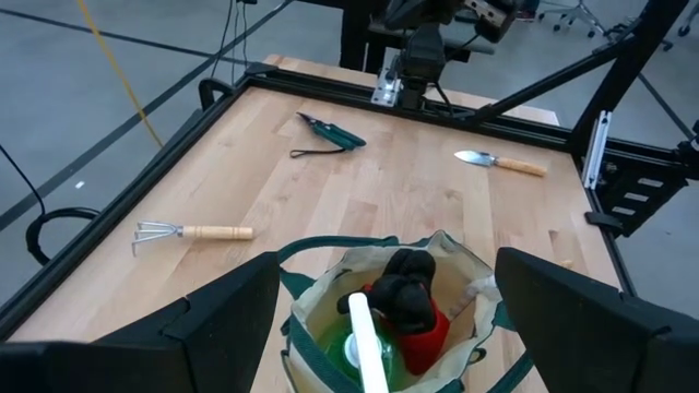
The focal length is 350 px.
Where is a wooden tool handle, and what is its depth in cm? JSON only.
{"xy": [200, 233], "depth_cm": 48.0}
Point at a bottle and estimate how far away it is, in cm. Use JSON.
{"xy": [335, 342], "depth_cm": 28.6}
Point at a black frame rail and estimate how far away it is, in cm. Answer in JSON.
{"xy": [647, 173], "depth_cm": 75.2}
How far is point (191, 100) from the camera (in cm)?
249.3
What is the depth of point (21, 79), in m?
2.44
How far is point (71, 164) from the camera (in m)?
1.88
